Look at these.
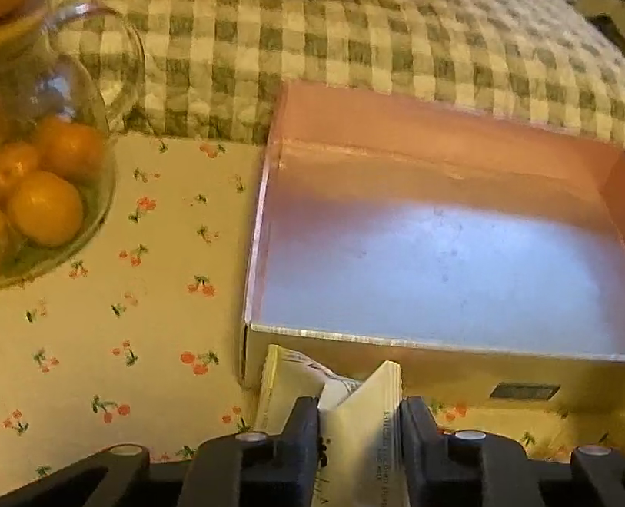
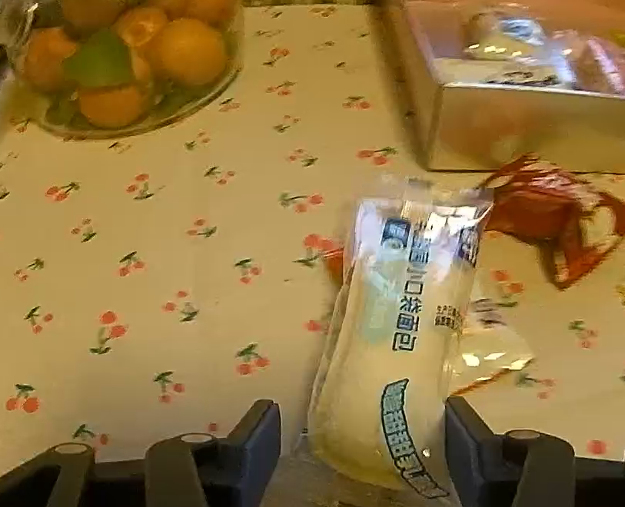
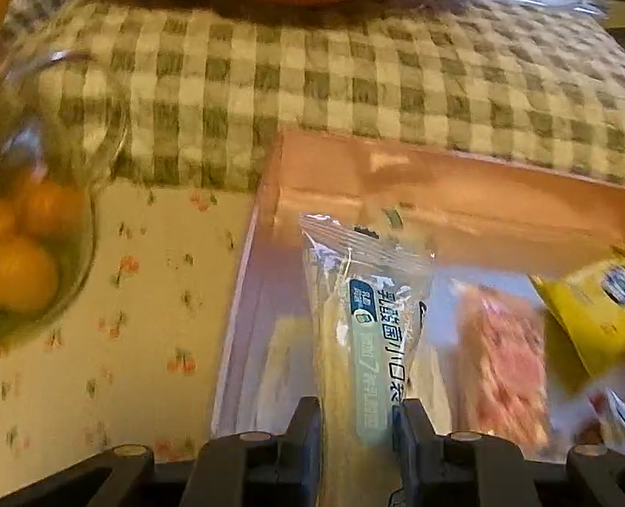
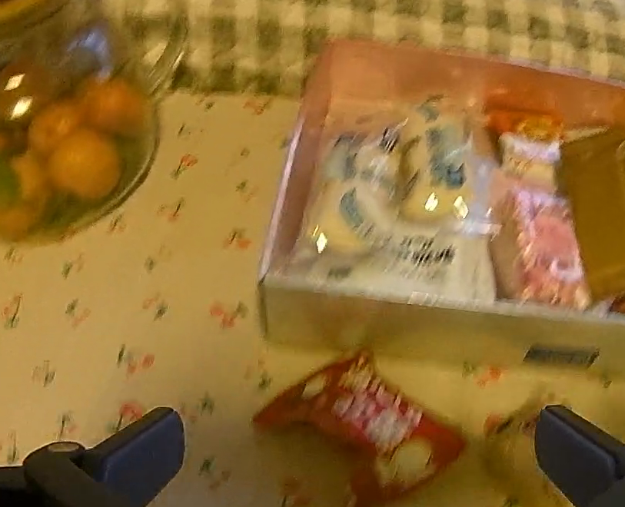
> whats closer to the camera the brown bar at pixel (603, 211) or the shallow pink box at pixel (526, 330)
It looks like the shallow pink box is nearer.
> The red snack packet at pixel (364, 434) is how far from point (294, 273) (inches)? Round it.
Roughly 3 inches.
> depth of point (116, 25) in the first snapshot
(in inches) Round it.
That's 14 inches.
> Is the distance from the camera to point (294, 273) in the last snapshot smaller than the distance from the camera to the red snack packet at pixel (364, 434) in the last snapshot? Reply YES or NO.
NO
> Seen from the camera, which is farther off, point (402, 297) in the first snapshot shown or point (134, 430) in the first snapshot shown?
Farther: point (402, 297) in the first snapshot shown
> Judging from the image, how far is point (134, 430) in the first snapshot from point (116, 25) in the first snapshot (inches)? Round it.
Looks like 10 inches.
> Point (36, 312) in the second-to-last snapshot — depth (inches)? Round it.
I'd say 10 inches.
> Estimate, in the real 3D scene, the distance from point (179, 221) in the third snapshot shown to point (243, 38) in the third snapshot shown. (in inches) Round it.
Looks like 5 inches.
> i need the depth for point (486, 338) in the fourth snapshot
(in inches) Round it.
It's 9 inches away.
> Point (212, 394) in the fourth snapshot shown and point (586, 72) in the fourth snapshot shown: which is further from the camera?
That's point (586, 72) in the fourth snapshot shown.
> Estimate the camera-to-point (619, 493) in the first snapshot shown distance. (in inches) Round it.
The camera is 3 inches from point (619, 493) in the first snapshot shown.
